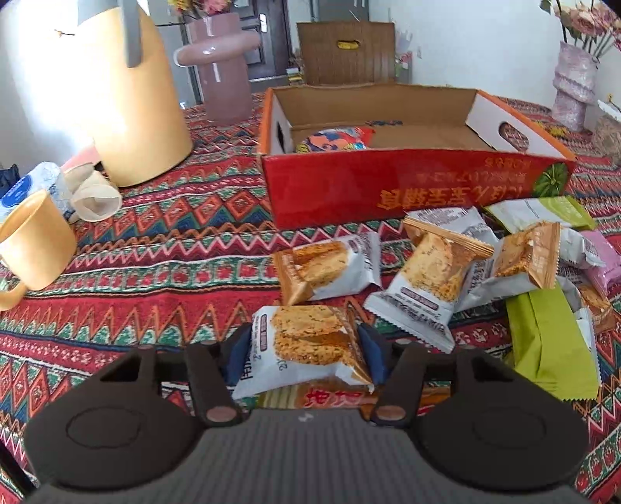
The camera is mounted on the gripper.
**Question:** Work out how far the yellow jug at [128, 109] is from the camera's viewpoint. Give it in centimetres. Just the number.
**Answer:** 26.6

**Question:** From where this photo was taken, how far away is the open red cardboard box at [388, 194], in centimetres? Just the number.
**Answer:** 22.0

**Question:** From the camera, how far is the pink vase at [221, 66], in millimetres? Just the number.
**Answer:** 379

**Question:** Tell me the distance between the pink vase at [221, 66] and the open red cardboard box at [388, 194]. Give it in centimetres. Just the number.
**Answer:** 36.5

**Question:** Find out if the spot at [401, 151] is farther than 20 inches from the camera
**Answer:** No

